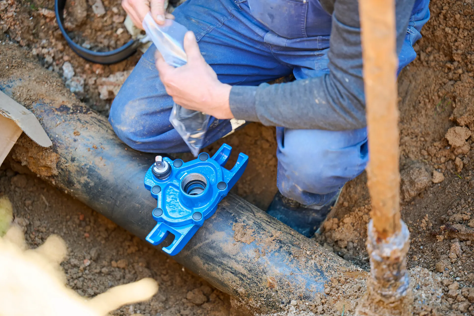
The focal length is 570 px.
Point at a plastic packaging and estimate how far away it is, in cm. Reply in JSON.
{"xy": [178, 58], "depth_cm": 104.2}
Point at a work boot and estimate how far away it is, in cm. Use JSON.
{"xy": [300, 213], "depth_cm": 124.7}
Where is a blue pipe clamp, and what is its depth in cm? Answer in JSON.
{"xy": [189, 193], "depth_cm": 108.9}
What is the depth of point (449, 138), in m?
1.185
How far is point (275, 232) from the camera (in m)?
1.090
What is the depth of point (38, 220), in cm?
123.3
